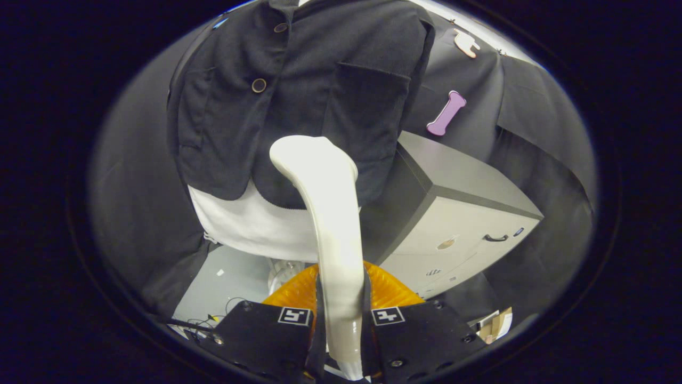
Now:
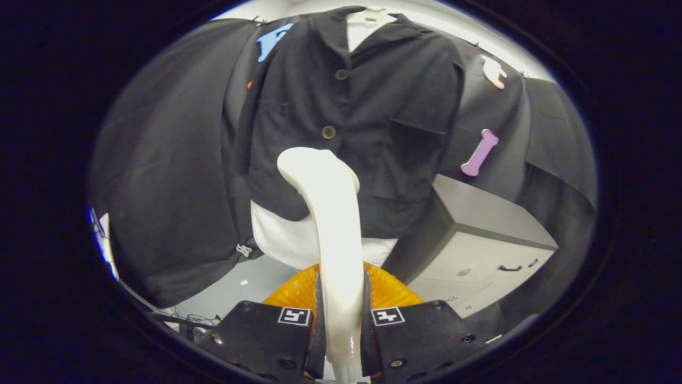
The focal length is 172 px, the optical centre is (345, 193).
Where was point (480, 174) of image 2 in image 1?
[447, 134]
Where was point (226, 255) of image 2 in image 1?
[196, 246]
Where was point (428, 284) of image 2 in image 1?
[405, 260]
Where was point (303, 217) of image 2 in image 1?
[241, 195]
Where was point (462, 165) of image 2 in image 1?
[428, 124]
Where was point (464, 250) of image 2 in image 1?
[445, 219]
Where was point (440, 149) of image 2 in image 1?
[405, 97]
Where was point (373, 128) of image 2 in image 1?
[315, 73]
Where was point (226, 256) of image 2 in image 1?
[196, 248]
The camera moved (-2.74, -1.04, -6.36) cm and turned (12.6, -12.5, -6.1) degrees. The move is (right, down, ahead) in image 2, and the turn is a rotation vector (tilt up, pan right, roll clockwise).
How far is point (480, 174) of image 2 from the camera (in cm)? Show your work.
In image 1: (447, 134)
Lens distortion: too large to triangulate
Depth ~ 74.6 cm
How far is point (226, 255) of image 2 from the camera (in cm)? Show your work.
In image 1: (196, 246)
Lens distortion: too large to triangulate
Depth ~ 93.8 cm
